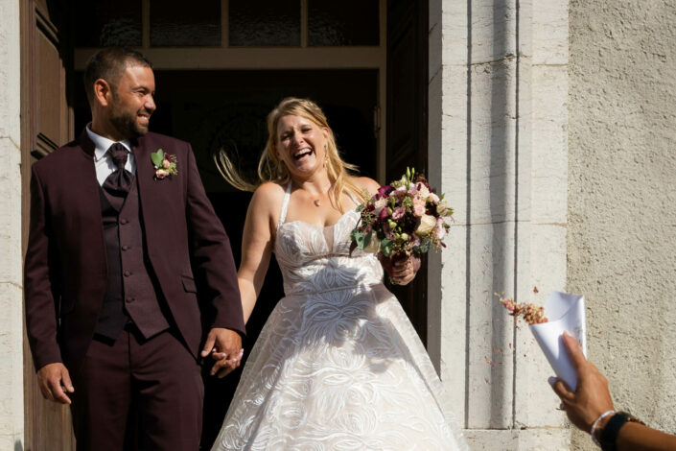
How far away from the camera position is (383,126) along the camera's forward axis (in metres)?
7.00

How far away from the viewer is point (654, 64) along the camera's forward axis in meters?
5.12

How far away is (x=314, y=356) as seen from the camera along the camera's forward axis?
4.09 m

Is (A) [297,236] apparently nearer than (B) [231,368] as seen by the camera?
No

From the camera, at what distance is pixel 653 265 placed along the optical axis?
198 inches

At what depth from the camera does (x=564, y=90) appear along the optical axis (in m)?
5.07

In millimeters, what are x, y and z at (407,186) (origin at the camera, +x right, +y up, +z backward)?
(312, 175, -3902)

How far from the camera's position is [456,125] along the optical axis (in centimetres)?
504

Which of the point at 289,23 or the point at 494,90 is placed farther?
the point at 289,23

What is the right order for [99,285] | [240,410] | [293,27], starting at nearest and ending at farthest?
[99,285] → [240,410] → [293,27]

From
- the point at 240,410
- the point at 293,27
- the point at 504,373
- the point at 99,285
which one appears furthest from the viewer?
the point at 293,27

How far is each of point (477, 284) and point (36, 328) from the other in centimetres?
252

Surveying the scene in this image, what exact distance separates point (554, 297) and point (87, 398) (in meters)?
2.00

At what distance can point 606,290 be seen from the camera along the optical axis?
5039 mm

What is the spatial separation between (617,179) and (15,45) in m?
3.56

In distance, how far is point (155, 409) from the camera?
11.0ft

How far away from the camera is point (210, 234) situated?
11.8 feet

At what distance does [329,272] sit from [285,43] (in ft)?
10.9

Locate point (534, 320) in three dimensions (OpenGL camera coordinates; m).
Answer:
(0.49, -0.23, -2.13)

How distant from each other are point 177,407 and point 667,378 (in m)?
3.02

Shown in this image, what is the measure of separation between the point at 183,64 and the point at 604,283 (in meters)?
3.84

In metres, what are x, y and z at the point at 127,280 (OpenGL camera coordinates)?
(-0.83, -0.22, -3.39)

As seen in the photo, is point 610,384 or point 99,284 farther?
point 610,384
